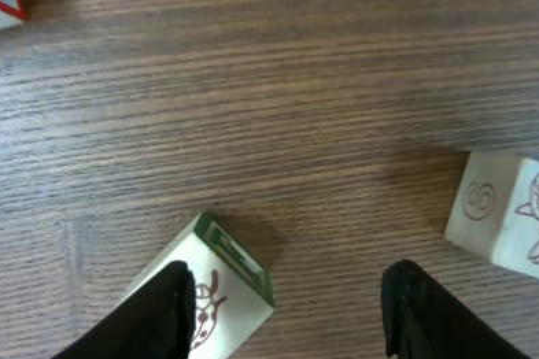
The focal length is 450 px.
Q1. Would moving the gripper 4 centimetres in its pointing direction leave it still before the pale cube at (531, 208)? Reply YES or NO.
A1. NO

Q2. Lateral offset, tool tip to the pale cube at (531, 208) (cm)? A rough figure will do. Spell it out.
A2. right six centimetres

